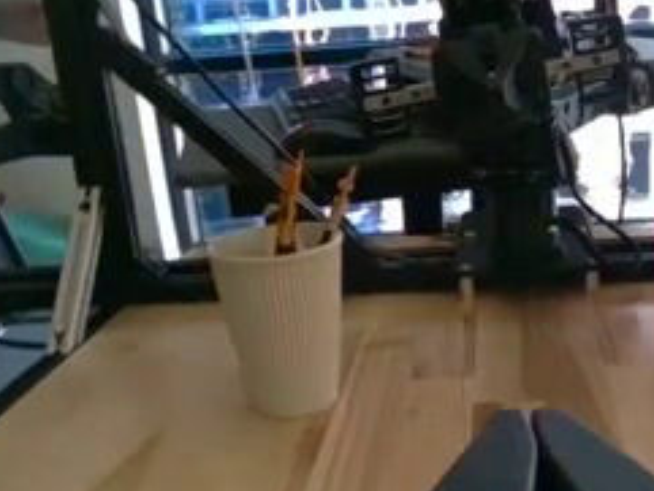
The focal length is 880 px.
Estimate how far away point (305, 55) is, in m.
3.63
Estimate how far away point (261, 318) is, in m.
0.52
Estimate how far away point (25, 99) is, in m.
0.79
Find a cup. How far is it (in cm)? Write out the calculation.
Position in the image: (275, 288)
Edge pixels: (226, 325), (340, 317)
Size in pixels = √((340 - 226)² + (325 - 317)²) = 114 px
True size ≈ 6.9 cm
Distance from the camera = focal length × true size / size in pixels = 880 × 6.9 / 114 = 53.3 cm
